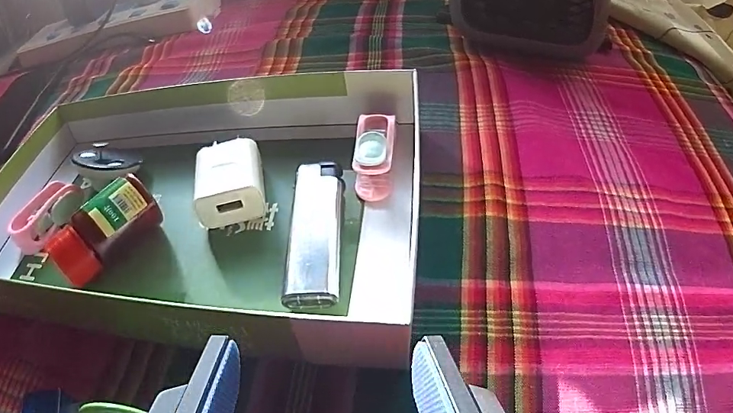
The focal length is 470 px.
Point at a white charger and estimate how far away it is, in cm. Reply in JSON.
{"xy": [229, 191], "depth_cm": 21.1}
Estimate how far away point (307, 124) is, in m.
0.26
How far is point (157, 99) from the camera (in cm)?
27.0
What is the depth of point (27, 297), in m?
0.18
